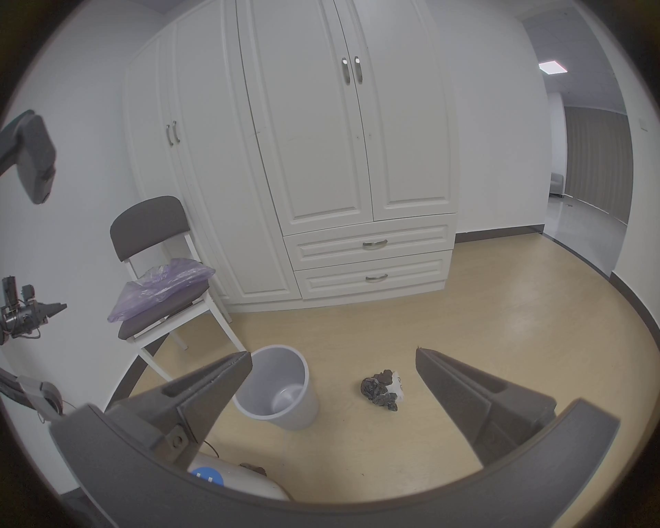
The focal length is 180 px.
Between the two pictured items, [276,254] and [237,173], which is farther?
[276,254]

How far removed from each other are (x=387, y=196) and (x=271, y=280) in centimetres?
68.0

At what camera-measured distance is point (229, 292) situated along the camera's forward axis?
955 mm

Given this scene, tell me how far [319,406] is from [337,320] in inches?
16.73

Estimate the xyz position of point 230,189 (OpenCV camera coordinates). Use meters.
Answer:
(-0.423, -0.321, 0.666)

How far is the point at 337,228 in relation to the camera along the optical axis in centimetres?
74.6

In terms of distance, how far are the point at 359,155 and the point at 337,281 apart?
566 millimetres

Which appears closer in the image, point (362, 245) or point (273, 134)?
point (273, 134)

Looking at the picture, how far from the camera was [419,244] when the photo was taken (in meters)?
0.77

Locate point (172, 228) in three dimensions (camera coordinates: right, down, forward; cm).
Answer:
(-73.2, -16.8, 65.2)

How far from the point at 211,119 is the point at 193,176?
0.26 m

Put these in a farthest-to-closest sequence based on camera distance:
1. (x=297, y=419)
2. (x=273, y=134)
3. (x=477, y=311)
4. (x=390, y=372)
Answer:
(x=477, y=311), (x=273, y=134), (x=390, y=372), (x=297, y=419)

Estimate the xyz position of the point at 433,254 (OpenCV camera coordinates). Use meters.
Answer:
(0.501, -0.049, 0.790)

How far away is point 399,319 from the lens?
0.81m

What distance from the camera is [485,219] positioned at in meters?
1.22

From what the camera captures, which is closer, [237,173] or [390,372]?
[390,372]

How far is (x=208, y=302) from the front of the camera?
1.797ft

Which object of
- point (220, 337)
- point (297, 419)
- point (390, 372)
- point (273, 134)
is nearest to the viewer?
point (297, 419)

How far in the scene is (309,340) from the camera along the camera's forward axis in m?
0.80

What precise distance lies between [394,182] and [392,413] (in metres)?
0.83

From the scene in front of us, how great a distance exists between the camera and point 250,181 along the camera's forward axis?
0.65 m

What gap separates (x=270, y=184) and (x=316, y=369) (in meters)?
0.77

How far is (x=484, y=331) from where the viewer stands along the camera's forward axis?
0.62 meters
